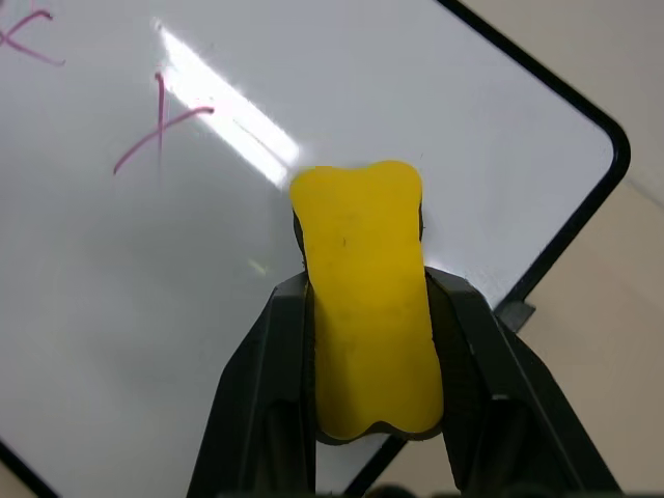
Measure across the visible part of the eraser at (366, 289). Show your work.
Actual size ≈ 5.9 cm
Endpoints: (354, 168), (380, 423)
Size in pixels = √((380 − 354)² + (423 − 168)²) = 256 px
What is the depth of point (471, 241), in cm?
12.0
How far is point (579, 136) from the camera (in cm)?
12.4
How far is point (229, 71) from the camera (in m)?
0.134
